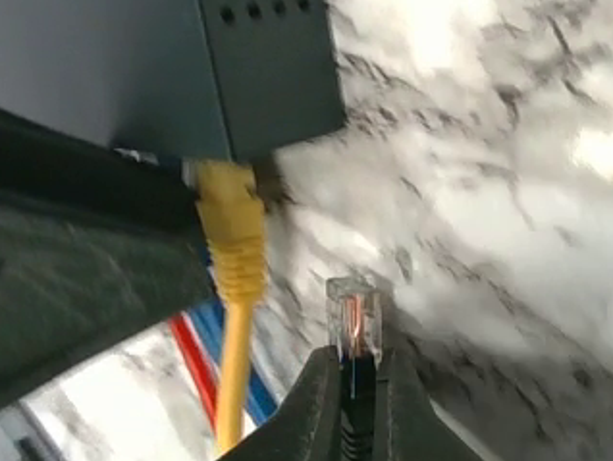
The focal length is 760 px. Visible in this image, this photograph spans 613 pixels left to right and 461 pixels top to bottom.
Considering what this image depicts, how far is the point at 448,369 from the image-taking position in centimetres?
13.9

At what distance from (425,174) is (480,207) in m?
0.013

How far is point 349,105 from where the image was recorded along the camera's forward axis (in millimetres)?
140

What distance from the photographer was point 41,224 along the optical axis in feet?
0.447

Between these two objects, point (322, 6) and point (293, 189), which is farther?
point (293, 189)

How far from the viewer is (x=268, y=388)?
0.204 metres

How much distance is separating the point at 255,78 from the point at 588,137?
57mm

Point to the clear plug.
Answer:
(351, 313)

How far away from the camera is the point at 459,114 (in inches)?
4.61

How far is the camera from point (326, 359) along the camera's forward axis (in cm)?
13.4

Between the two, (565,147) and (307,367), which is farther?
(307,367)

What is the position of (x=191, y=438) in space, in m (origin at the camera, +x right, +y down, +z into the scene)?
(-0.041, 0.076, 0.278)

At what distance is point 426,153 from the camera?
0.126 m

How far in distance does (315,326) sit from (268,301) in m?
0.019

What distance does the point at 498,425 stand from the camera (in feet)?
0.432

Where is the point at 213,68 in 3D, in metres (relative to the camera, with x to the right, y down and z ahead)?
(-0.015, -0.026, 0.126)

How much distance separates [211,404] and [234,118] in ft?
0.422

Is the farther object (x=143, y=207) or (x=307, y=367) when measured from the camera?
(x=143, y=207)
